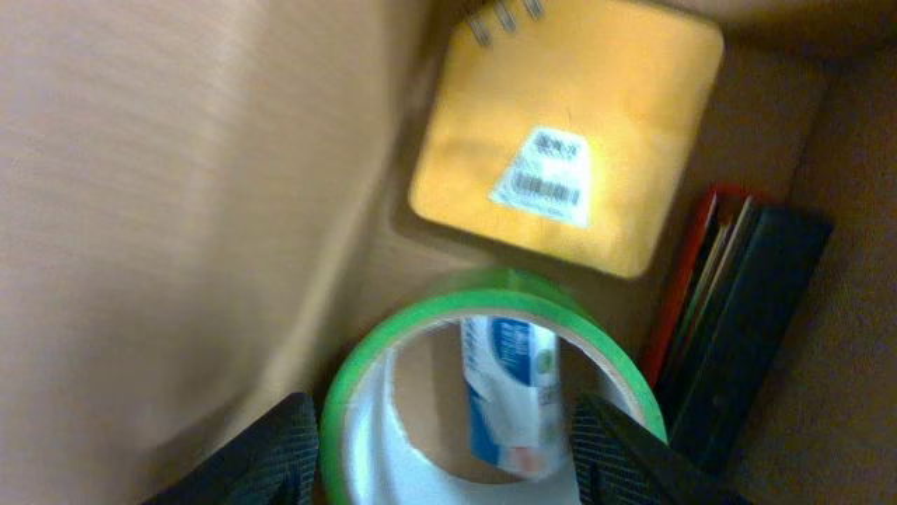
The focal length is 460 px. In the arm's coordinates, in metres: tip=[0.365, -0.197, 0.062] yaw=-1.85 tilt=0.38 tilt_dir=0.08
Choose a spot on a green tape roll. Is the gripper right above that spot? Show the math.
Green tape roll: pixel (494, 292)
Where the gripper would land: (467, 347)
Gap right in the image ≈ 0.009 m
Gap up in the image ≈ 0.022 m
Image right, in the arm's axes = (cos(yaw), sin(yaw)) = (cos(-1.85), sin(-1.85)) = (-0.276, -0.961)
Image up, in the arm's axes = (-sin(yaw), cos(yaw)) = (0.961, -0.276)
Move = gap right × image right + gap up × image up = 0.009 × (-0.276, -0.961) + 0.022 × (0.961, -0.276) = (0.019, -0.015) m
New position = tip + move = (0.365, -0.197) + (0.019, -0.015) = (0.384, -0.212) m
Distance to move = √(0.019² + (-0.015)²) = 0.024 m
Lined up (within 0.02 m)? 0.024 ≥ 0.02, so no
